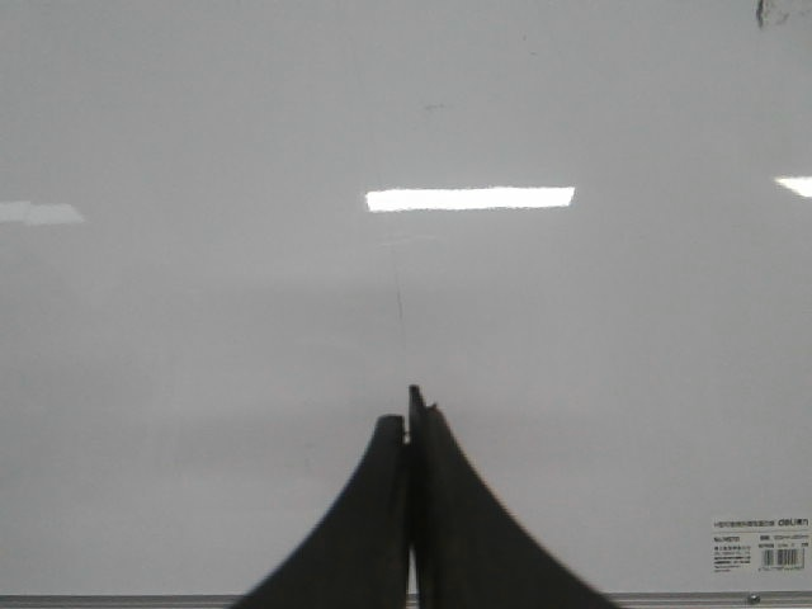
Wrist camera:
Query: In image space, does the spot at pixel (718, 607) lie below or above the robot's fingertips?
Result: In the photo, the spot at pixel (718, 607) is below the robot's fingertips.
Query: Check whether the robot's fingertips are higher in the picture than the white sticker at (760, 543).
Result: Yes.
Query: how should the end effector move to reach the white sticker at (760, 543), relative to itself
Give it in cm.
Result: Relative to the gripper's fingertips, the white sticker at (760, 543) is positioned 17.3cm to the right, 15.5cm down and 15.0cm forward.
